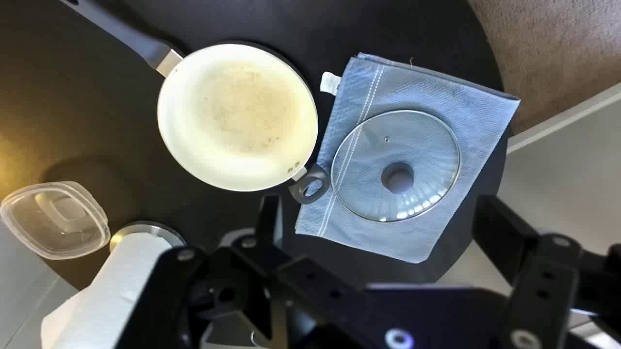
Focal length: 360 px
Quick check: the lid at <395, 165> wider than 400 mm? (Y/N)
N.
